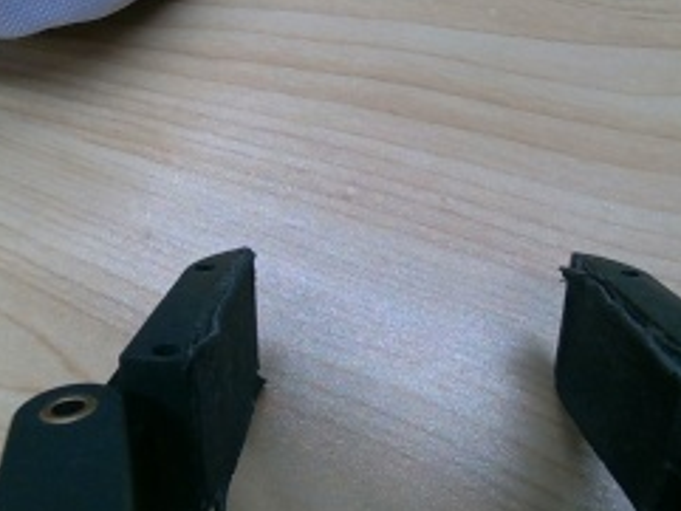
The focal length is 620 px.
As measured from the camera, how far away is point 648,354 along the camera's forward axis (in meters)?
0.069

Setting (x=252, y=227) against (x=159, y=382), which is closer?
(x=159, y=382)

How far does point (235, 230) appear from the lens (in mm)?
123

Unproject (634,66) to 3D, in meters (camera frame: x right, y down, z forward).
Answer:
(0.070, -0.045, 0.145)

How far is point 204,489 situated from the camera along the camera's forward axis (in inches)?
2.69

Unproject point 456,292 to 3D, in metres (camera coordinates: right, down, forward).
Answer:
(0.022, 0.007, 0.114)

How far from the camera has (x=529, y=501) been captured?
0.309 ft

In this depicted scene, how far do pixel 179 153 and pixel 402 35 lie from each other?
0.203 ft

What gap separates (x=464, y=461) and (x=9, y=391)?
7.8 centimetres

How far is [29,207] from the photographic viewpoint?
0.127 metres

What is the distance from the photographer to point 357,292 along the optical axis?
11.5cm

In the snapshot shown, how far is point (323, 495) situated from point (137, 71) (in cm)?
10.6

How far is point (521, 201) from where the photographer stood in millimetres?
125

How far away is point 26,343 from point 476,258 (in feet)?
0.276

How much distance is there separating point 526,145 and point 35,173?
4.12 inches

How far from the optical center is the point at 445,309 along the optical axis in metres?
0.112

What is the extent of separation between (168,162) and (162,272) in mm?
27

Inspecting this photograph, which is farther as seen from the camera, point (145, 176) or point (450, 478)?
point (145, 176)

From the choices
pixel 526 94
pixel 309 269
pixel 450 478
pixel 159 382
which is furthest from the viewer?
pixel 526 94

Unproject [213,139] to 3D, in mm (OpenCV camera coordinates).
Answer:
(-27, -25, 135)

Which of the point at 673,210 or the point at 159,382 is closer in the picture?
the point at 159,382

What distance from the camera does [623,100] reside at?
0.139 meters

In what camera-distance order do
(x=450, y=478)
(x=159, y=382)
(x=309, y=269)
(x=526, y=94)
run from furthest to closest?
(x=526, y=94) > (x=309, y=269) > (x=450, y=478) > (x=159, y=382)
